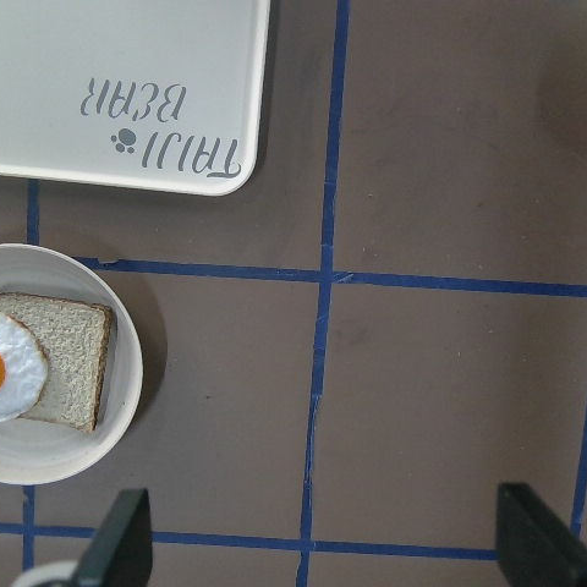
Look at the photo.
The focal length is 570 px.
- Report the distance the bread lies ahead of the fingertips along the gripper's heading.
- Approx. 0.301 m.
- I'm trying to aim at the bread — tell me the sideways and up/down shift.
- Move the gripper 0.181 m to the left and 0.001 m up.
